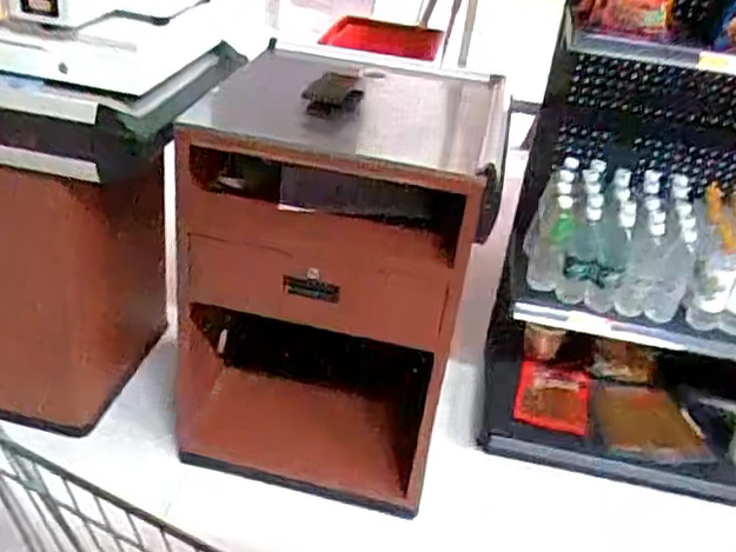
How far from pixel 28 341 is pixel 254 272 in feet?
1.97

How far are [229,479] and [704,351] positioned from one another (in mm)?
1039

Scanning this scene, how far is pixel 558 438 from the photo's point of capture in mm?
1799

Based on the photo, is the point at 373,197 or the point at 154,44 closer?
the point at 154,44

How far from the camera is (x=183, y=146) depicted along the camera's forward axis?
121.7 centimetres

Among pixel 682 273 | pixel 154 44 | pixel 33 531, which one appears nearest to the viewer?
pixel 33 531

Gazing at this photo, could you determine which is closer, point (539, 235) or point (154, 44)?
point (154, 44)

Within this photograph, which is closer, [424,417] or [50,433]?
[50,433]

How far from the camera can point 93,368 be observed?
5.700 ft

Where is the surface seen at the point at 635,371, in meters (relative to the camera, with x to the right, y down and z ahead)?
(0.631, 0.225, 1.834)

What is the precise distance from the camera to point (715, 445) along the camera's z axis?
1.74 metres

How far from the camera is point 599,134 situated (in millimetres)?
1688

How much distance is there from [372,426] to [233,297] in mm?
492

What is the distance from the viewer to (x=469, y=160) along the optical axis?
168.1 cm

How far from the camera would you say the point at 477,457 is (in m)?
1.79

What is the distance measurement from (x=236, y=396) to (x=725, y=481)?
1.10 meters

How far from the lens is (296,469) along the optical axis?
1.69 metres

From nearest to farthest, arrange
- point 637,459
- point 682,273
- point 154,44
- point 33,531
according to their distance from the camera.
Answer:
point 33,531
point 154,44
point 682,273
point 637,459

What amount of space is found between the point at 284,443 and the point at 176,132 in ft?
2.56

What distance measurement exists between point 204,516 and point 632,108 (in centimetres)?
126.3

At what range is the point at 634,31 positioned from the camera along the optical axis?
1.41 meters

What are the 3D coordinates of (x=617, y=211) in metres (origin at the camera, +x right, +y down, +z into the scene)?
(0.513, -0.134, 1.586)

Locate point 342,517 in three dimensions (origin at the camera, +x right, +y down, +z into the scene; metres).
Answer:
(-0.057, 0.522, 1.651)
